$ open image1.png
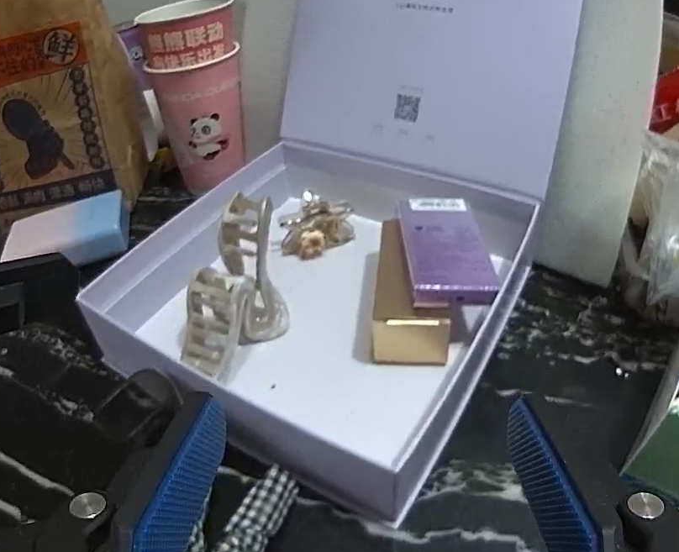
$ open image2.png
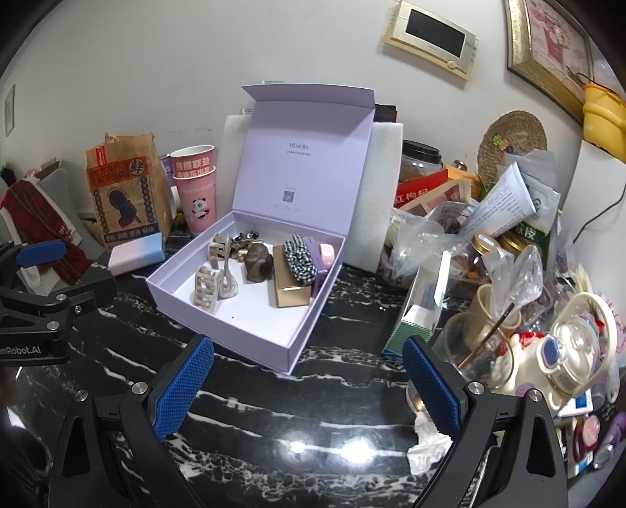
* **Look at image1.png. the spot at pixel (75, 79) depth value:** 0.385 metres
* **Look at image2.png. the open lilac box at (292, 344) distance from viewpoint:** 0.235 metres
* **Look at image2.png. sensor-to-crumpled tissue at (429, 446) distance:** 0.183 metres
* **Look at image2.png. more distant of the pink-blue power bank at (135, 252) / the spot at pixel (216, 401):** the pink-blue power bank at (135, 252)
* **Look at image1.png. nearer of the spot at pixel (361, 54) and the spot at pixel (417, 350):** the spot at pixel (417, 350)
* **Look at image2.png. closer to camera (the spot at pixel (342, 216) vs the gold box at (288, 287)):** the gold box at (288, 287)
